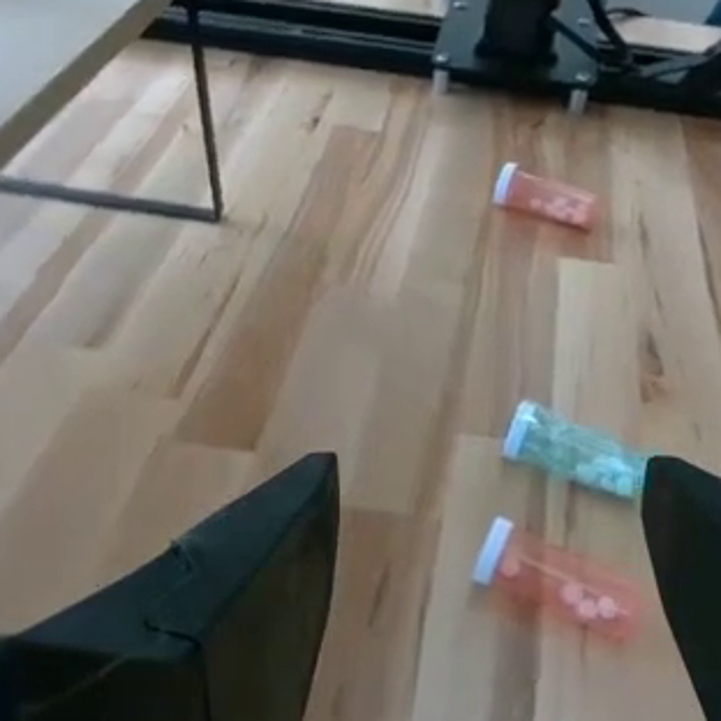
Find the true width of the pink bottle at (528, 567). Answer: 0.026 metres
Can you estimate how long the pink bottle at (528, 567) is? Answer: 0.065 metres
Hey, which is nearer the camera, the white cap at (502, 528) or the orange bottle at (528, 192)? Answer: The white cap
